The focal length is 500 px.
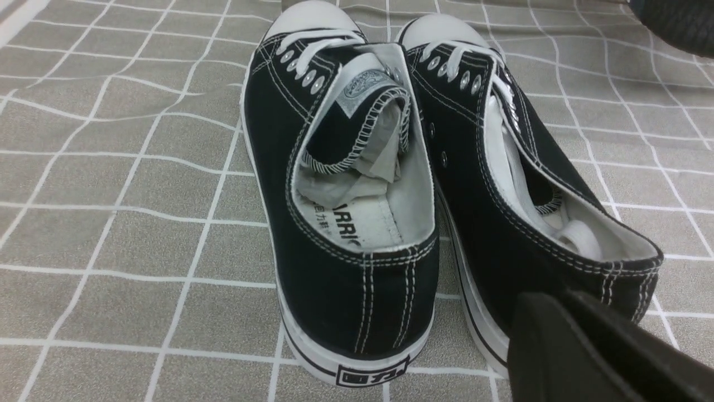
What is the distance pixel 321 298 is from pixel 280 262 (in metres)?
0.04

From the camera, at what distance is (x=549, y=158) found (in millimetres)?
254

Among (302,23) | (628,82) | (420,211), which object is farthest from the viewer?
(628,82)

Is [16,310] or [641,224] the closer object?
[16,310]

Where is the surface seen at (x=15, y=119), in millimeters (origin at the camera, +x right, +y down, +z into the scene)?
(-220, -56, 324)

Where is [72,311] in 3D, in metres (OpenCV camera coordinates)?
(-0.134, 0.049, 0.236)

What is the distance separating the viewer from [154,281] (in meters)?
0.25

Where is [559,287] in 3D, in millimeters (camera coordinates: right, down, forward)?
(76, 30, 192)

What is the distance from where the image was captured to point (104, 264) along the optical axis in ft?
0.84

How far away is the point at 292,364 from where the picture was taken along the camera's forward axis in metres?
0.23

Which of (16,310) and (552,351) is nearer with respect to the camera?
(552,351)

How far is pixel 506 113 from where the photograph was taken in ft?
0.82

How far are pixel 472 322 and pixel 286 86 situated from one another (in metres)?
0.15

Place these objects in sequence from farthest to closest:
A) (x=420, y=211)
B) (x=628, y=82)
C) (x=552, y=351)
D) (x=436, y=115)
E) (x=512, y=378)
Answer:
(x=628, y=82) > (x=436, y=115) > (x=420, y=211) > (x=512, y=378) > (x=552, y=351)

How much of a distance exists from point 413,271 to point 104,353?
0.14 m

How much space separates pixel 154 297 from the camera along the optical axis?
0.24 m

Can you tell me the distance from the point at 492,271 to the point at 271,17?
0.33 m

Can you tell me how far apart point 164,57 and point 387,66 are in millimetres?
225

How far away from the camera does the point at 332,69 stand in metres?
0.24

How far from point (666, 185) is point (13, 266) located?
15.38 inches

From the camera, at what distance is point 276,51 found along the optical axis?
11.98 inches

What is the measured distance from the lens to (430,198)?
0.714 ft

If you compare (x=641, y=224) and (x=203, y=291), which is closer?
(x=203, y=291)
